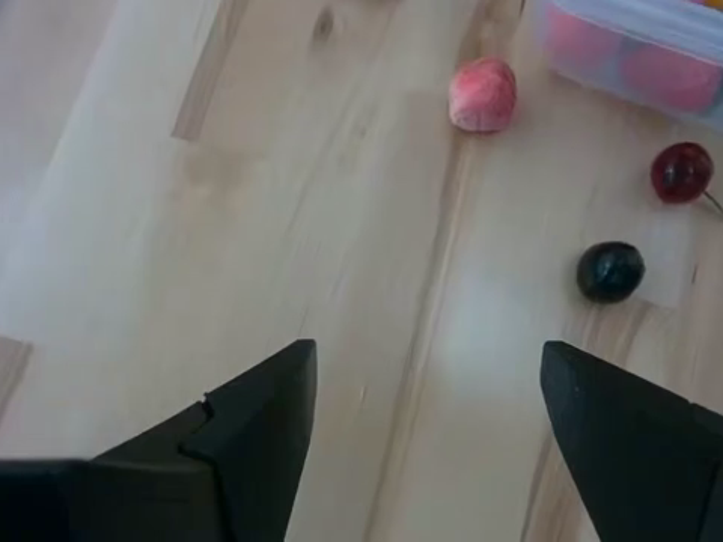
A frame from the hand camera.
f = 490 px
**Before I do anything, I need to know how wide the dark berry is. [meters] Leave out the unit.**
0.024

